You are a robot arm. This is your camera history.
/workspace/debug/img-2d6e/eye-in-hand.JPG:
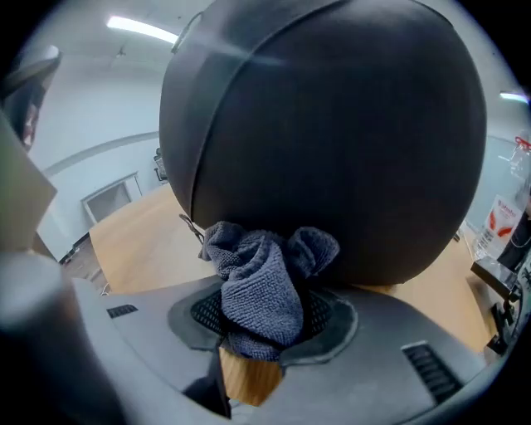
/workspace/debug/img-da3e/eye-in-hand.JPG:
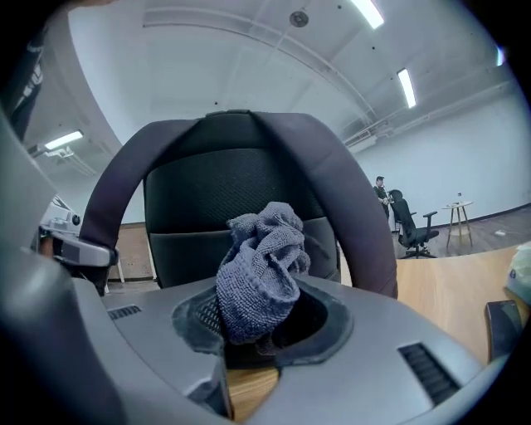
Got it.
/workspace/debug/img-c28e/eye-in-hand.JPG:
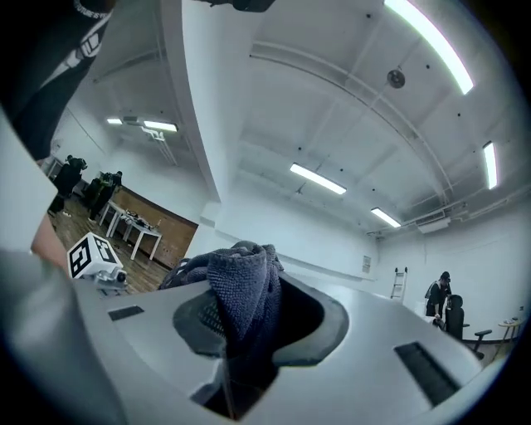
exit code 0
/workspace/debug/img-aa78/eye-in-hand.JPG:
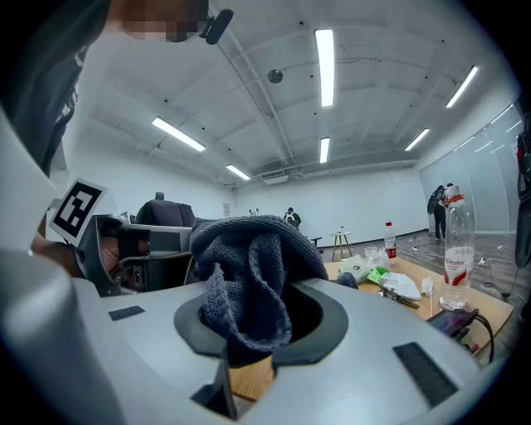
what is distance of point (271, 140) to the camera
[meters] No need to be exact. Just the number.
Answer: 3.2
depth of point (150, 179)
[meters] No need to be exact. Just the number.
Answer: 2.5
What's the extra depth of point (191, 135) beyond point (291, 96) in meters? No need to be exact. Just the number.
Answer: 0.5
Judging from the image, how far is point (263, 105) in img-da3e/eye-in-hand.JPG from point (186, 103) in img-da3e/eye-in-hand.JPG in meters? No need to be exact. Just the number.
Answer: 1.6
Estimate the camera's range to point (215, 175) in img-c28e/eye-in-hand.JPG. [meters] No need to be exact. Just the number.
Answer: 2.1
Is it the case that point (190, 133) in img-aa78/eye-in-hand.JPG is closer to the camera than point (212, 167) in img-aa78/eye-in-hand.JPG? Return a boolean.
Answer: true
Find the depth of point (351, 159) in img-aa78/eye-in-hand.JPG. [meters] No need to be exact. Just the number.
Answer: 3.8
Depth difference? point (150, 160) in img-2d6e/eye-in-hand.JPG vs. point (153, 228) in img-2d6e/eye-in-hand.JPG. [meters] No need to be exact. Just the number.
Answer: 2.1
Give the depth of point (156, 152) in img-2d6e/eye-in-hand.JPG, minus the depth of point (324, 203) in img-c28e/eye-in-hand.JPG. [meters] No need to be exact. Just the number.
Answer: -1.1
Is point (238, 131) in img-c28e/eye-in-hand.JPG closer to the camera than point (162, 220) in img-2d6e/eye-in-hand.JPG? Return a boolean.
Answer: false
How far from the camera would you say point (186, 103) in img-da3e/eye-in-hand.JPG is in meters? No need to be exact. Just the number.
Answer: 1.8
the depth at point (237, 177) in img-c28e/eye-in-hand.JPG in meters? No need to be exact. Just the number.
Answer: 3.6
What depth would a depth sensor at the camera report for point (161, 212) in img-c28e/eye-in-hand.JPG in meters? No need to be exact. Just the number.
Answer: 3.0
